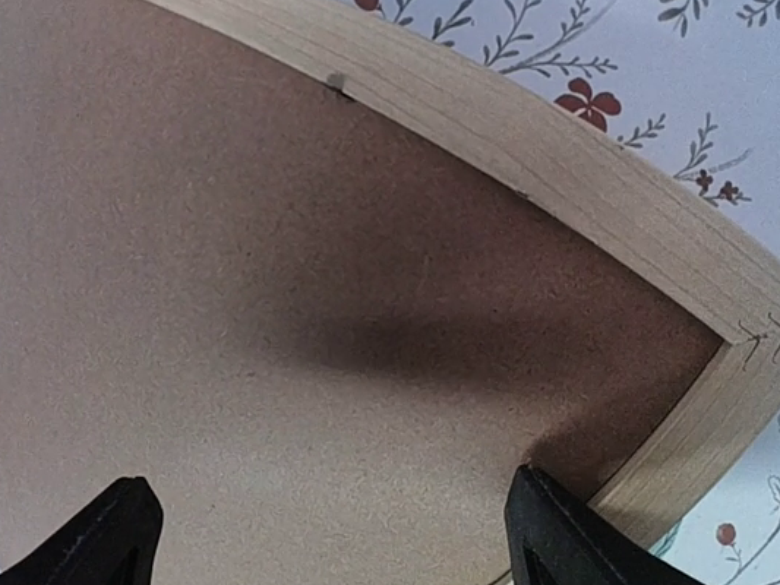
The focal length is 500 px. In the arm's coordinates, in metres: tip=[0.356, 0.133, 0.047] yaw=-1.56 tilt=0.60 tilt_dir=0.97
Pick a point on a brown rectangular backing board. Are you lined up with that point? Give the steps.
Brown rectangular backing board: pixel (214, 282)
Where the gripper would land if it went straight down: (374, 459)
Gap right in the image ≈ -0.045 m
Gap up in the image ≈ 0.040 m
Image right, in the arm's axes = (cos(yaw), sin(yaw)) = (cos(-1.56), sin(-1.56)) = (0.011, -1.000)
Image up, in the arm's axes = (-sin(yaw), cos(yaw)) = (1.000, 0.011)
Move = gap right × image right + gap up × image up = -0.045 × (0.011, -1.000) + 0.040 × (1.000, 0.011) = (0.040, 0.045) m
Target = tip + move = (0.356, 0.133) + (0.040, 0.045) = (0.396, 0.178) m
Distance to move = √(0.040² + 0.045²) = 0.060 m
Lined up (within 0.02 m)? 0.060 ≥ 0.02, so no
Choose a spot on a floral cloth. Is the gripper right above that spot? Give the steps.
Floral cloth: pixel (631, 12)
Where the gripper would land if it went straight down: (374, 459)
Gap right in the image ≈ 0.058 m
Gap up in the image ≈ 0.104 m
Image right, in the arm's axes = (cos(yaw), sin(yaw)) = (cos(-1.56), sin(-1.56)) = (0.011, -1.000)
Image up, in the arm's axes = (-sin(yaw), cos(yaw)) = (1.000, 0.011)
Move = gap right × image right + gap up × image up = 0.058 × (0.011, -1.000) + 0.104 × (1.000, 0.011) = (0.105, -0.057) m
Target = tip + move = (0.356, 0.133) + (0.105, -0.057) = (0.461, 0.076) m
Distance to move = √(0.105² + (-0.057)²) = 0.119 m
Lined up (within 0.02 m)? 0.119 ≥ 0.02, so no
